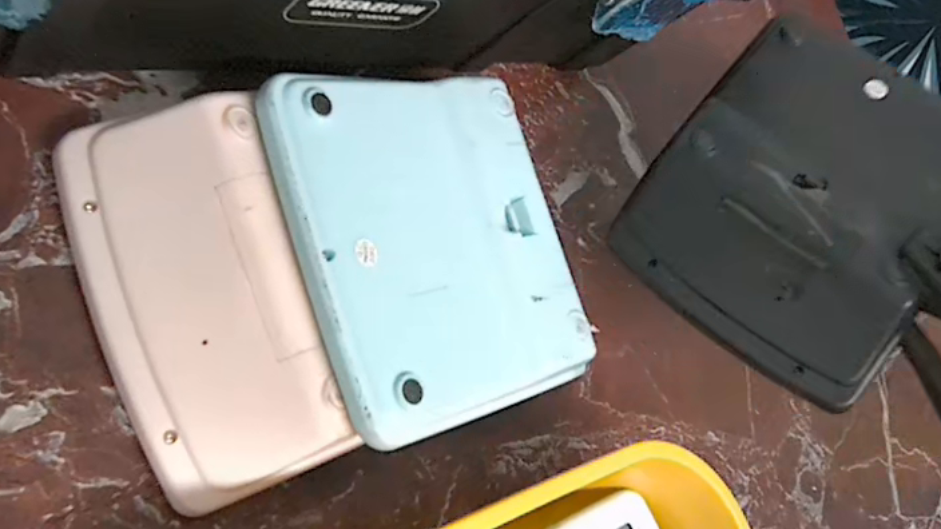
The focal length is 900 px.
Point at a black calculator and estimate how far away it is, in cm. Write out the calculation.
Pixel: (793, 221)
Edge pixels: (715, 339), (902, 77)
Span in the image = √((902 - 715)² + (339 - 77)²) = 322 px
Actual span ≈ 14.1 cm
Distance = focal length · actual span / span in the image = 900 · 14.1 / 322 = 39.4 cm
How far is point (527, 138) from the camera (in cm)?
42.6
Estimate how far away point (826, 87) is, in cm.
39.7
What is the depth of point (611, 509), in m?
0.339
